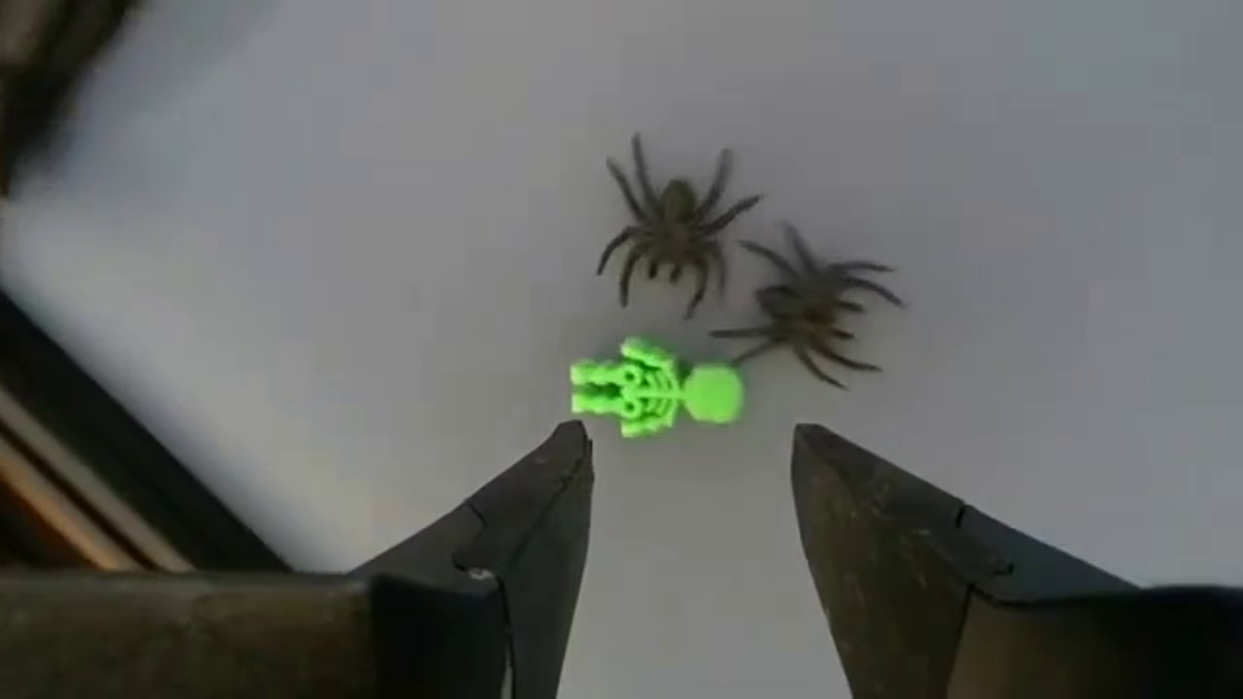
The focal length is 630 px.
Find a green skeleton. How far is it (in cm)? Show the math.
Pixel: (653, 391)
Edge pixels: (571, 388), (744, 388)
Size in the image = 744 − 571 = 173 px
Physical size ≈ 3.7 cm
Distance = focal length × physical size ÷ size in the image = 630 × 3.7 ÷ 173 = 13.5 cm
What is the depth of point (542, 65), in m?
0.124
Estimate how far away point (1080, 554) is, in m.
0.127
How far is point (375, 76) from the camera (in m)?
0.131
